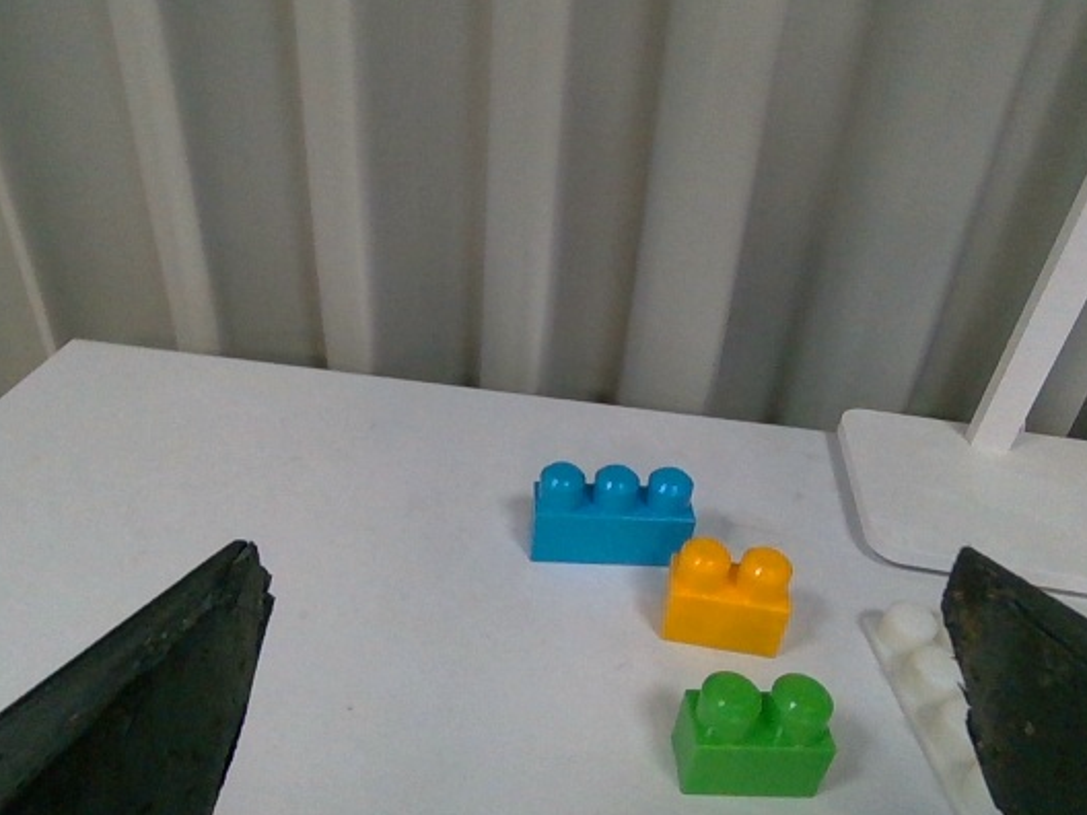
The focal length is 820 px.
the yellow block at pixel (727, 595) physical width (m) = 0.066
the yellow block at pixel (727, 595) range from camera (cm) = 43.9
